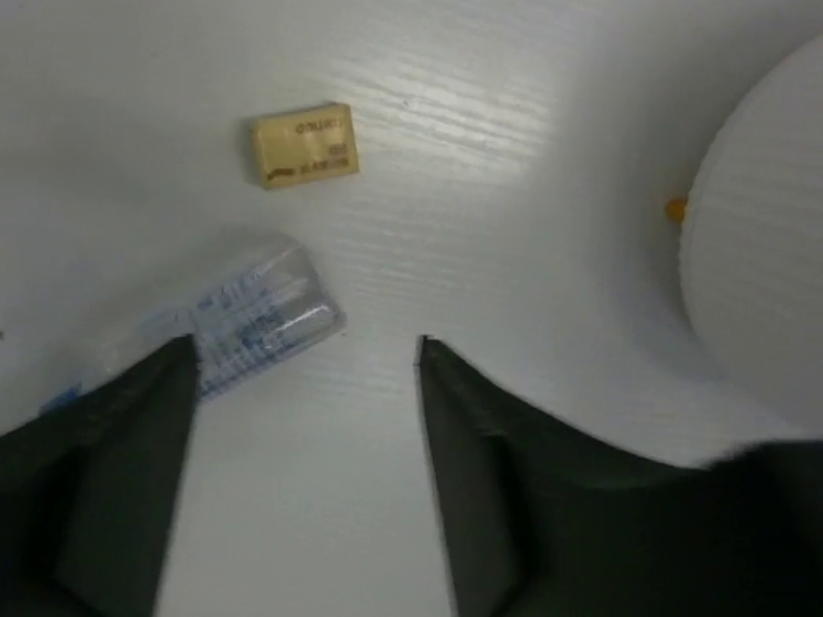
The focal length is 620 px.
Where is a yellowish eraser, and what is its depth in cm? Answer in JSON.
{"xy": [304, 148], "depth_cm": 19.6}
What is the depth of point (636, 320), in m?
0.238
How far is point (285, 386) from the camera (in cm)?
23.0
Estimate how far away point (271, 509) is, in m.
0.244
